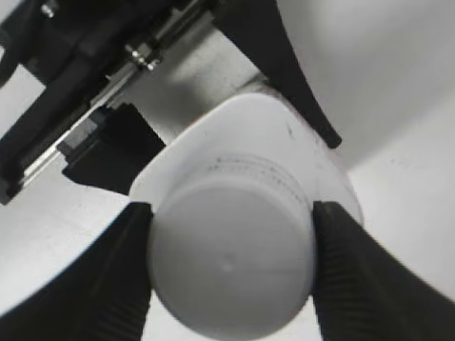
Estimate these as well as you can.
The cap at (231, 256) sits 2.6cm from the gripper's fingertips.
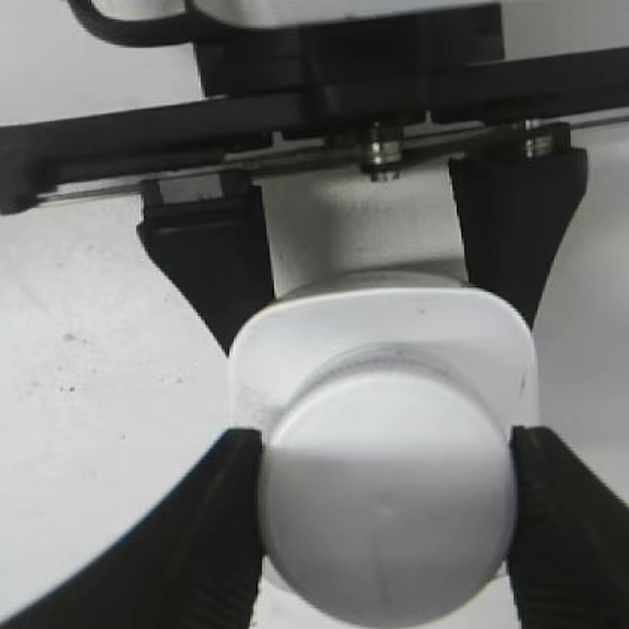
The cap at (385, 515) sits 2.4cm from the gripper's fingertips.
